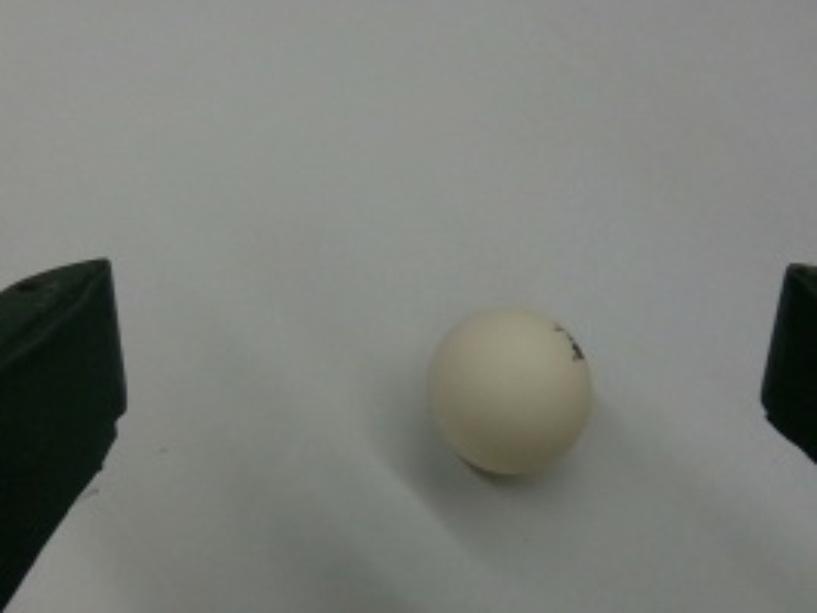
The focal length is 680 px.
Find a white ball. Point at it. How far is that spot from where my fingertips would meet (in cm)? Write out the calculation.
Where the fingertips would meet: pixel (438, 282), depth ≈ 11.2 cm
White ball: pixel (512, 376), depth ≈ 15.1 cm
Ahead = object depth - fingertip depth = 15.1 - 11.2 = 3.9 cm
Right of the fingertips ≈ 2.0 cm
Down from the fingertips ≈ 2.3 cm
Distance = √(ahead² + right² + down²) = √(3.9² + 2.0² + 2.3²) = 4.9 cm
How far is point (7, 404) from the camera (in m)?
0.07
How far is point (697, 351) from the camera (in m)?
0.20
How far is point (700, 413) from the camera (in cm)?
18.8
